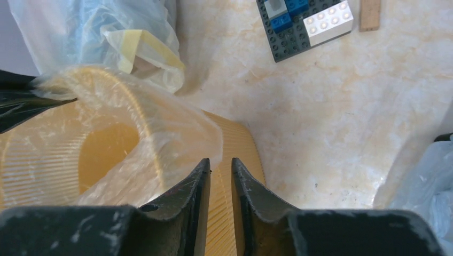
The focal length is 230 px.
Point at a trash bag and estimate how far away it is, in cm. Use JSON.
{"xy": [104, 149], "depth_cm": 32.7}
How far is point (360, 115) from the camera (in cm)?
36.2
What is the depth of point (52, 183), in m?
0.30
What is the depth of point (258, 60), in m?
0.44
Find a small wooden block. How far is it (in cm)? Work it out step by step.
Pixel: (372, 13)
Edges: (360, 15), (379, 16)
Size in pixels = √((379 - 360)² + (16 - 15)²) = 19 px
True size ≈ 2.7 cm
Distance from the camera = focal length × true size / size in pixels = 230 × 2.7 / 19 = 32.7 cm
